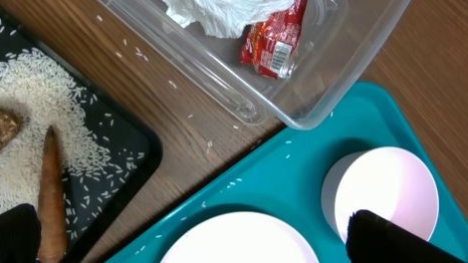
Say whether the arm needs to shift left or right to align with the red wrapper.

right

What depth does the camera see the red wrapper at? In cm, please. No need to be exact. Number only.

33

